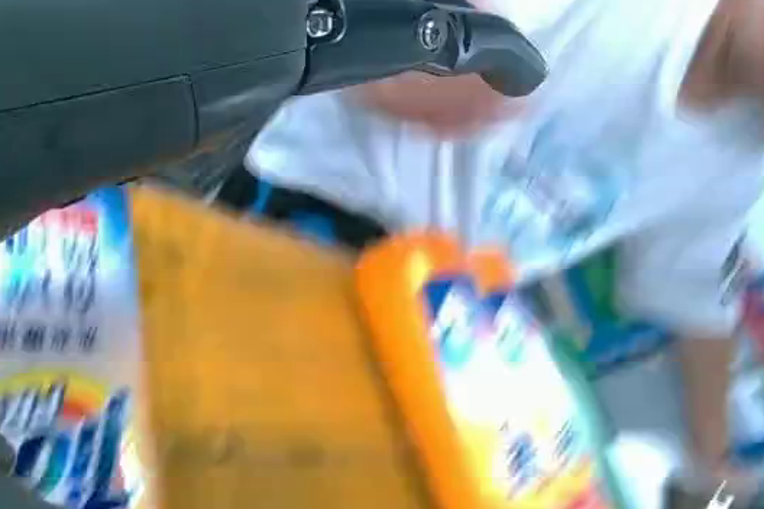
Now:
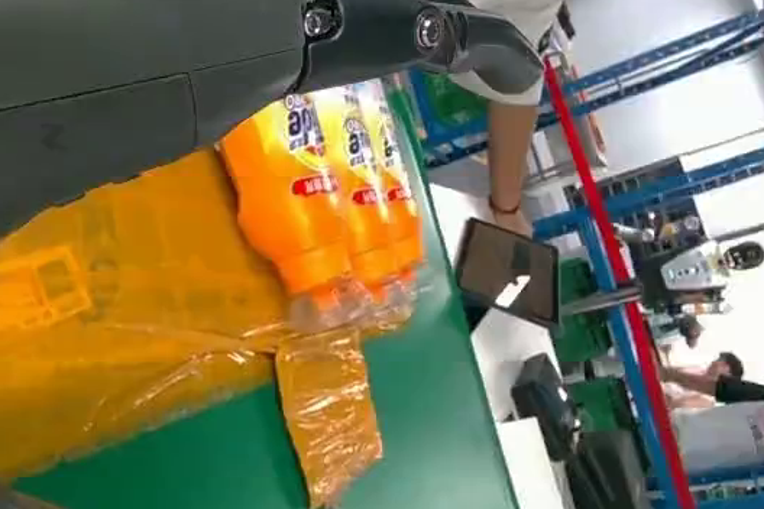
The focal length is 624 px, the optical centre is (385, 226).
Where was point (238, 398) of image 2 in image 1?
out of view
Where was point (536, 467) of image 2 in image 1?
out of view
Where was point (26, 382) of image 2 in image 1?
out of view
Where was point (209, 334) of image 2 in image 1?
out of view
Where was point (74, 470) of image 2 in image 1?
out of view
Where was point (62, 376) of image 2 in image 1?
out of view
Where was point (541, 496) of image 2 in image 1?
out of view
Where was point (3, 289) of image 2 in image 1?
out of view
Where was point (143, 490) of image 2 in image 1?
out of view
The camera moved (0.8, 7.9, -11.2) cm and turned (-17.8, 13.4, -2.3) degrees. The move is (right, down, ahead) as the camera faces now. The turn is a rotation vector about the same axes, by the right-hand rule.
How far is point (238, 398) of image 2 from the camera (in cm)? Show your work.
Match in image 1: out of view, so can't triangulate
Estimated depth ≈ 42.1 cm
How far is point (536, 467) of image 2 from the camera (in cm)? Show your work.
Match in image 1: out of view, so can't triangulate
Estimated depth ≈ 84.7 cm
